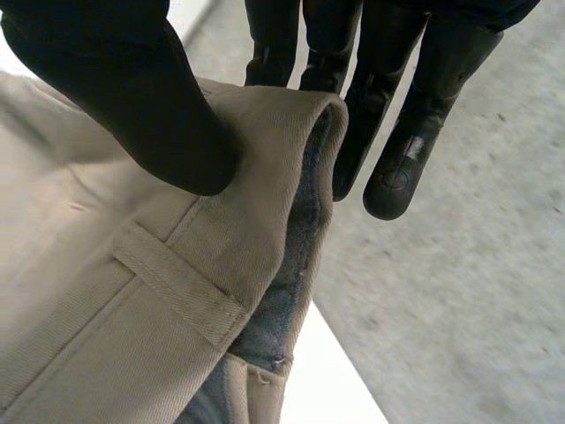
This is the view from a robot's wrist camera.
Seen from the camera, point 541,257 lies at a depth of 18.6 in.
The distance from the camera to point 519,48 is 19.5 in.
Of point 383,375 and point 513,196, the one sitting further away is point 383,375.
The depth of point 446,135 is 21.4 in.
